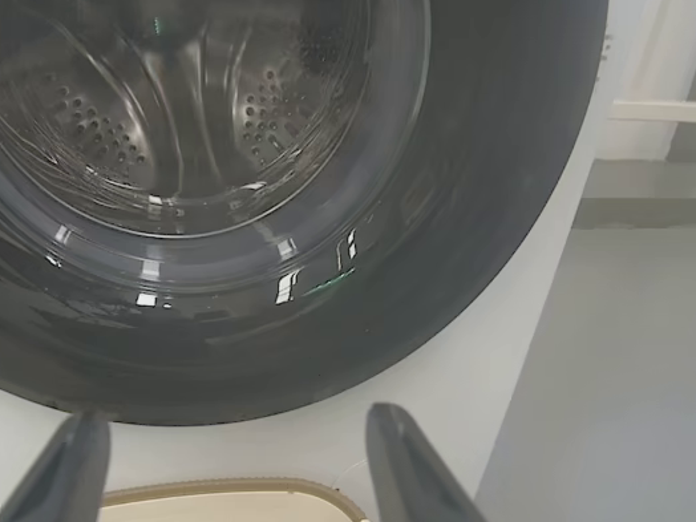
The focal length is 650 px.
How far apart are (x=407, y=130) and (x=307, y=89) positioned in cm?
7.5

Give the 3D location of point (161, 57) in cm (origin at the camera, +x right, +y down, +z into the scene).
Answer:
(-12.0, -13.1, 42.2)

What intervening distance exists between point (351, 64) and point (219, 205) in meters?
0.132

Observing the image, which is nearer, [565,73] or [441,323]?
[565,73]

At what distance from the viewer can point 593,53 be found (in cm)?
38.9

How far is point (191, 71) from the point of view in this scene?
43.2 cm

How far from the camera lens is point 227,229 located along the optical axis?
476 mm

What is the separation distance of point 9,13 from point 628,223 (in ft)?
4.439

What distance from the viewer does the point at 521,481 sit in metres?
0.756

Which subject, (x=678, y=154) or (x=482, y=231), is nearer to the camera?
(x=482, y=231)

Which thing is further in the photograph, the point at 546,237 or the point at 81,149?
the point at 546,237

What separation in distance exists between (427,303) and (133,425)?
0.799ft

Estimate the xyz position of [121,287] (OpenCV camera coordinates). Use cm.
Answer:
(-15.4, 1.8, 43.2)

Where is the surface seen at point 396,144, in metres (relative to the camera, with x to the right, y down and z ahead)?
(0.030, -0.074, 0.441)

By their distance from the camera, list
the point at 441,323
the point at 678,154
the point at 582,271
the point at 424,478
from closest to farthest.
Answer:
the point at 424,478, the point at 441,323, the point at 582,271, the point at 678,154

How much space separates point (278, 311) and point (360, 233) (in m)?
0.077

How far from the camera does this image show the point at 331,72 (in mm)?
444

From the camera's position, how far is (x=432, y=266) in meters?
0.451

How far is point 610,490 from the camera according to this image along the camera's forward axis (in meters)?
0.762

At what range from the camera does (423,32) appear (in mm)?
402

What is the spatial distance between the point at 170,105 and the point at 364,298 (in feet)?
0.607

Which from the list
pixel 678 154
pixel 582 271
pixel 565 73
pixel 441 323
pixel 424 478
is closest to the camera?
pixel 424 478

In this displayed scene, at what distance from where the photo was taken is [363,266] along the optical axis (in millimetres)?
454
